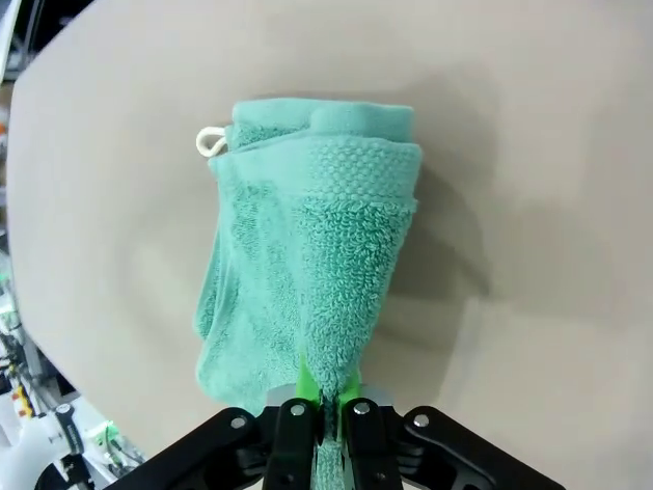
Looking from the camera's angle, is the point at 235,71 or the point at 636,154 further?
the point at 235,71

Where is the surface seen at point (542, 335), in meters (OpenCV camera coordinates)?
(0.106, 0.044, 0.160)

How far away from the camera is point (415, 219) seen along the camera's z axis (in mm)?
187

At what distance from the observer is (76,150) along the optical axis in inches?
15.31

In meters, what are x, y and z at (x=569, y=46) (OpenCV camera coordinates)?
(0.114, -0.095, 0.133)

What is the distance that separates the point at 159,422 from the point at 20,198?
574 mm

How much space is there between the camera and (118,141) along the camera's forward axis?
12.83 inches

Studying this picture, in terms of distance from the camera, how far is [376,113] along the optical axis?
13.2 cm

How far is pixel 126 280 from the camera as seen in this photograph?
346 mm

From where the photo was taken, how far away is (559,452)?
0.515 feet

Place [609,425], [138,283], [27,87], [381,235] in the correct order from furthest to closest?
[27,87] → [138,283] → [609,425] → [381,235]

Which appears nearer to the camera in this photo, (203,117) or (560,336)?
(560,336)

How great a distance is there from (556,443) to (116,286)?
413 mm

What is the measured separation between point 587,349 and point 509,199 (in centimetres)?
8.4

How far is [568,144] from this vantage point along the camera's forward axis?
0.468 ft

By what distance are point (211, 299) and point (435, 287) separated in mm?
134

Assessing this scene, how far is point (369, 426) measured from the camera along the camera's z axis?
9.3 cm

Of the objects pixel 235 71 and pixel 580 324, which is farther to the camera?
pixel 235 71

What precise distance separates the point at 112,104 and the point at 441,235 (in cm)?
34.8

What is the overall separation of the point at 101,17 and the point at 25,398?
6.334 ft

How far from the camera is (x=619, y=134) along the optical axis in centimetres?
12.8

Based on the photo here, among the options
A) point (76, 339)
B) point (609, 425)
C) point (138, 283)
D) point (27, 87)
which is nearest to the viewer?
point (609, 425)

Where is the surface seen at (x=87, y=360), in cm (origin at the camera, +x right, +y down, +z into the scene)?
(-35.3, 16.8, 45.6)
